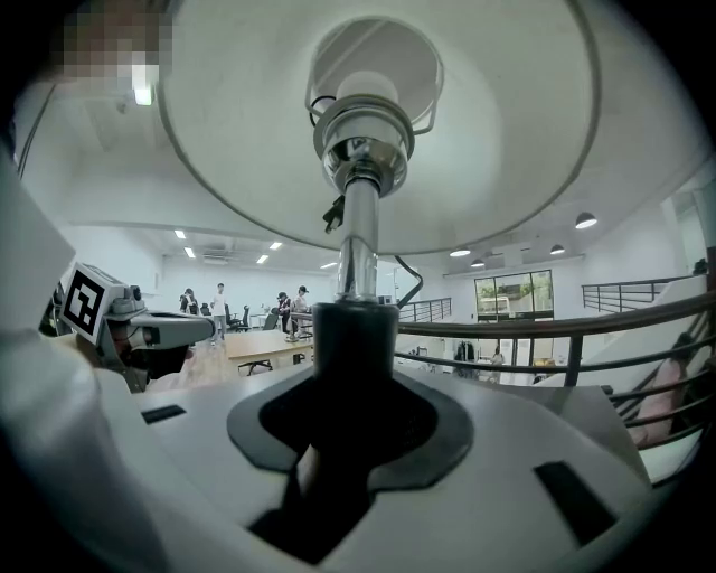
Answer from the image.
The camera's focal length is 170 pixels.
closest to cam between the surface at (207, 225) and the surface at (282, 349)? the surface at (282, 349)
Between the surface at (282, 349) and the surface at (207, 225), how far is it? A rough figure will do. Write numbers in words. one hundred eighty-nine centimetres
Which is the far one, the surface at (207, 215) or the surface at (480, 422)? the surface at (207, 215)
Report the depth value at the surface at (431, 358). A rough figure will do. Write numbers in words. ninety-seven centimetres
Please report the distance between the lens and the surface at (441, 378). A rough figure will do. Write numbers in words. seventy-eight centimetres
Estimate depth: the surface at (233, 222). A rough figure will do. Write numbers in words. one hundred ninety-five centimetres
